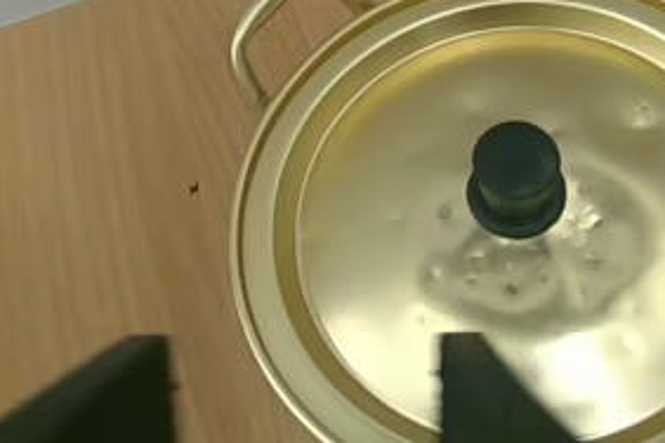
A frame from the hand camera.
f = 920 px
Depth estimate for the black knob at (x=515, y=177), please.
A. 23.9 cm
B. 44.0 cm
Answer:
A
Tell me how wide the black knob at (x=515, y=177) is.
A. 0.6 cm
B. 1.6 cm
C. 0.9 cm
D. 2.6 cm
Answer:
D
